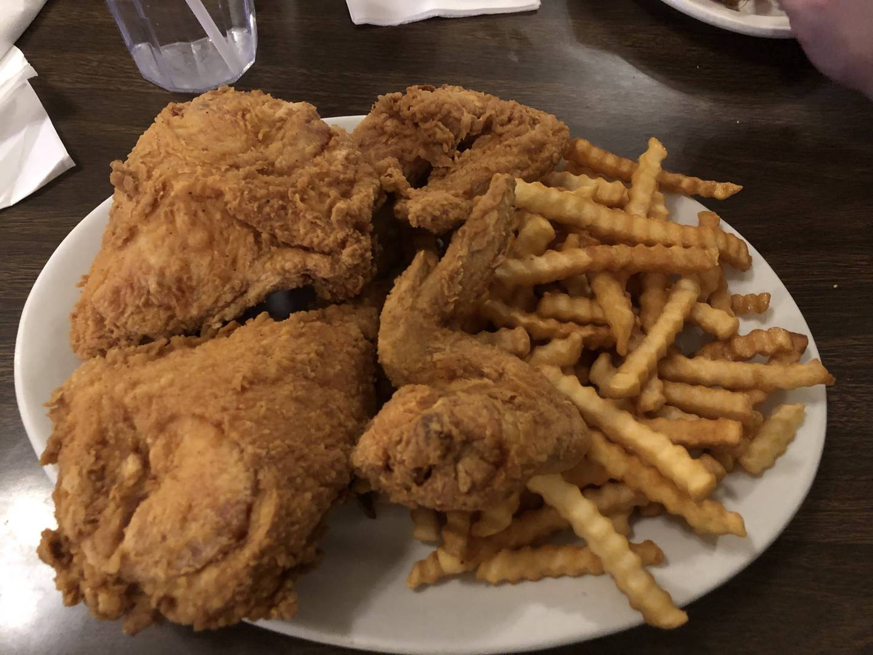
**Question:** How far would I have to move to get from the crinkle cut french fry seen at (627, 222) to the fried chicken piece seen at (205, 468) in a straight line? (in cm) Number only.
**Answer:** 18.6

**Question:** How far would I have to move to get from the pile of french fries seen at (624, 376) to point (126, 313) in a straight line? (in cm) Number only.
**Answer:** 17.8

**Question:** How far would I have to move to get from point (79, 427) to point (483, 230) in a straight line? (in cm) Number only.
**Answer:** 15.3

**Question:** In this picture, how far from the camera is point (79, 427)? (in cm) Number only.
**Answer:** 28.2

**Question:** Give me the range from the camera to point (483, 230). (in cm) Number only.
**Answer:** 30.8

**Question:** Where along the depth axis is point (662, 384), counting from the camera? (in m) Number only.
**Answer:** 0.322

